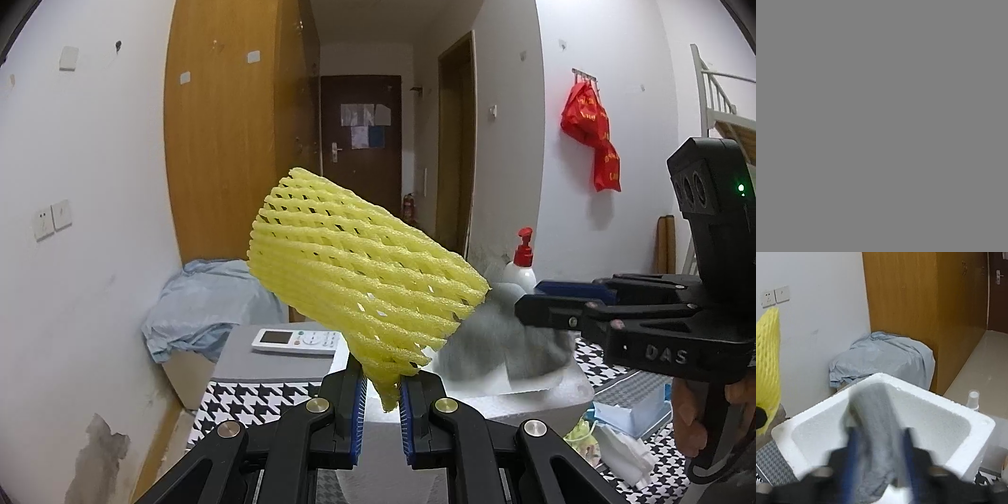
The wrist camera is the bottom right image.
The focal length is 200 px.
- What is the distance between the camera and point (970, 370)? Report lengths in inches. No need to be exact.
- 83 in
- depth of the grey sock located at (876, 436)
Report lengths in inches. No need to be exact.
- 5 in
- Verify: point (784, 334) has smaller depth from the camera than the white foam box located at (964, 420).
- no
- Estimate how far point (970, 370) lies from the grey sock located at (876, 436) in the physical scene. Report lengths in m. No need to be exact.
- 2.22 m
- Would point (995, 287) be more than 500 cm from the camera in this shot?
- no
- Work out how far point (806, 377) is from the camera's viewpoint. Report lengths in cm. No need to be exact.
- 124 cm
